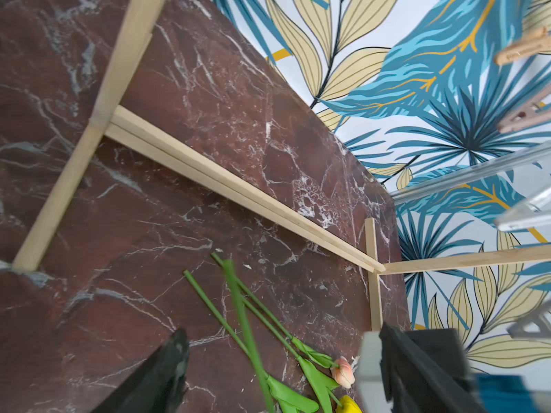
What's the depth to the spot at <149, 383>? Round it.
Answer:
3in
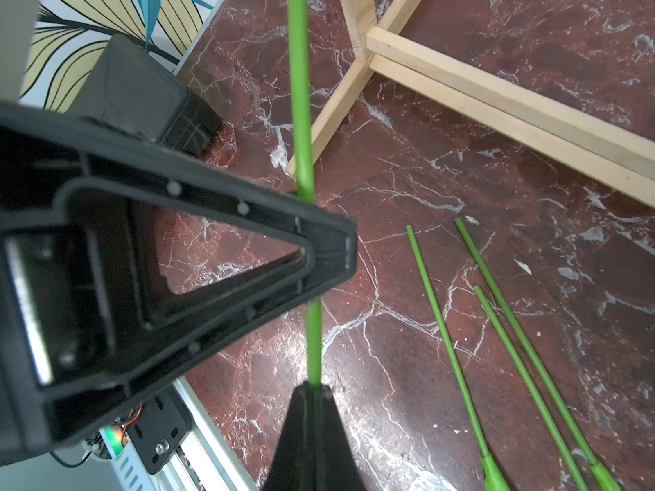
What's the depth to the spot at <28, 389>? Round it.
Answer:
2in
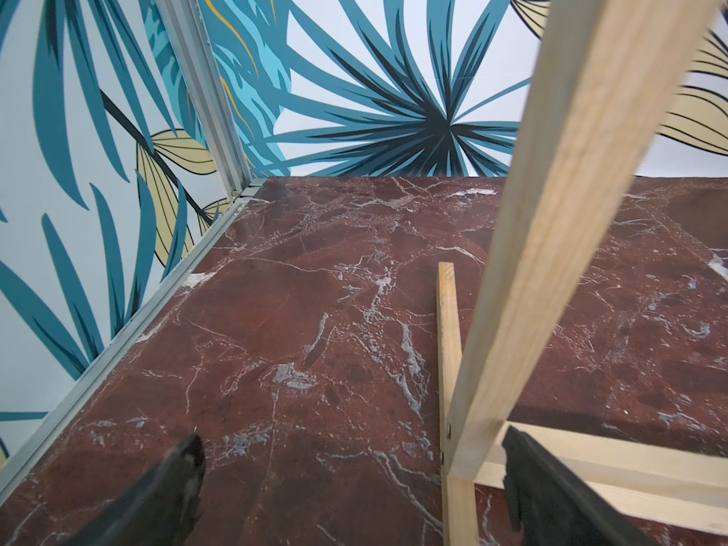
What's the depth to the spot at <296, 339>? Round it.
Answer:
9in
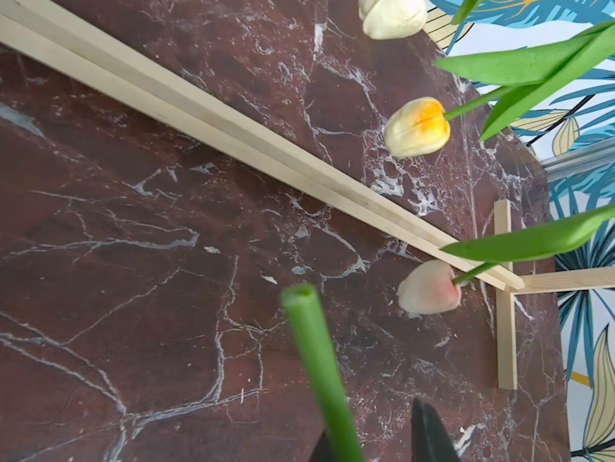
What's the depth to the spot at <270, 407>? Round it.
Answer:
11in
